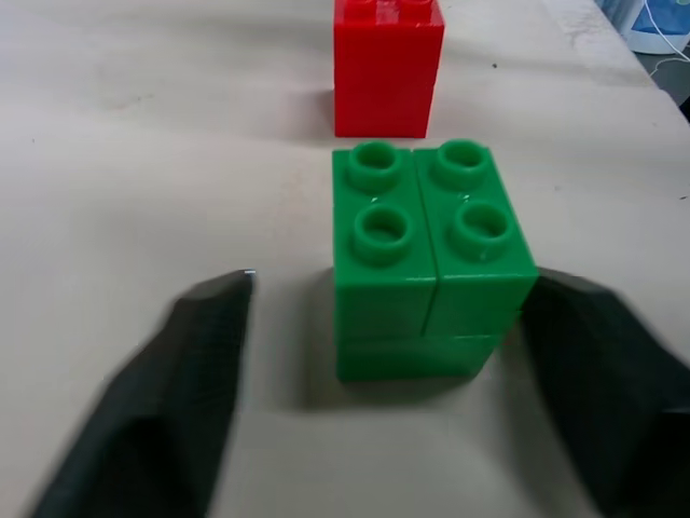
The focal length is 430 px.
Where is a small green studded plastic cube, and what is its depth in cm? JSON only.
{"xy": [382, 248], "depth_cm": 6.4}
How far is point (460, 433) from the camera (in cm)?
8.3
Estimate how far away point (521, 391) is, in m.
0.09
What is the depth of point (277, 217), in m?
0.12
